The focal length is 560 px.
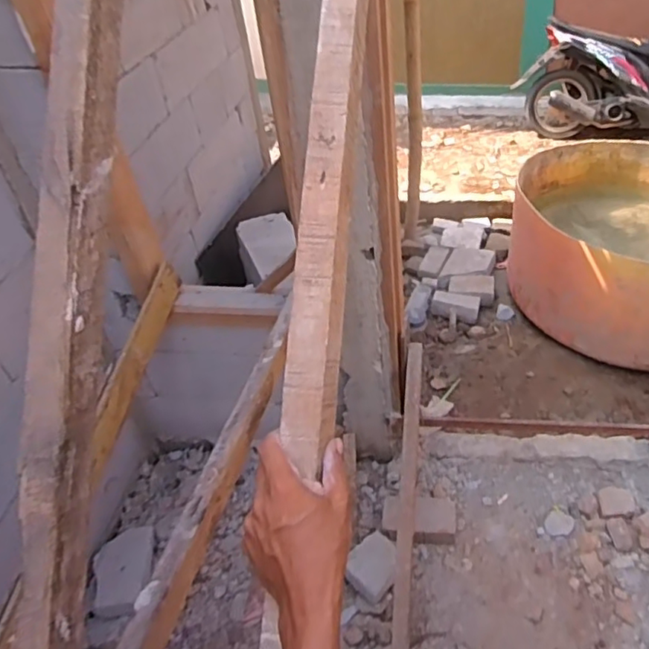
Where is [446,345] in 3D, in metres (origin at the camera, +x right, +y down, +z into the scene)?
(0.517, 0.082, 2.346)

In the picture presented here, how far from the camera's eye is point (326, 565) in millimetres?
484

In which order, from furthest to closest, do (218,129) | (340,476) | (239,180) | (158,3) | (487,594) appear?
(239,180), (218,129), (158,3), (487,594), (340,476)

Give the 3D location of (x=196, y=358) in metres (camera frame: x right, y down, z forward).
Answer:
(-0.361, 0.087, 1.750)

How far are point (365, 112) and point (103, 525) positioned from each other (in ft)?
4.647

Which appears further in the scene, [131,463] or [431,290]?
[431,290]

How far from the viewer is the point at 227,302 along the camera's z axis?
1593 millimetres

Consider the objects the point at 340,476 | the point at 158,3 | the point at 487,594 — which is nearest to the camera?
the point at 340,476

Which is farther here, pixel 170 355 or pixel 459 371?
pixel 459 371

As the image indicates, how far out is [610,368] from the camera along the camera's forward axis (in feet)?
7.072

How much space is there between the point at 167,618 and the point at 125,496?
1.123m

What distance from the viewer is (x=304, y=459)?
0.534 meters

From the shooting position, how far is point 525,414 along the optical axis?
2081 millimetres

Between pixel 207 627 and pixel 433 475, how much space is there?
739 mm

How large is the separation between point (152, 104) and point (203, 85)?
0.432 metres

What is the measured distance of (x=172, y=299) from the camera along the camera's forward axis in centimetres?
154.3

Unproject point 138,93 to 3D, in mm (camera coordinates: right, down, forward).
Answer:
(-554, -707, 1748)

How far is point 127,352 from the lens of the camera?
1.421 m

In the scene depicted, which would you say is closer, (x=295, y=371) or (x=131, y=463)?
(x=295, y=371)

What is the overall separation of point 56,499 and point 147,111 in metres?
1.499

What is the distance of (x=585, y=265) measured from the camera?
1936mm

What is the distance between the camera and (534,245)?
7.170 feet

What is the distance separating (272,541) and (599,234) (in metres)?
2.622
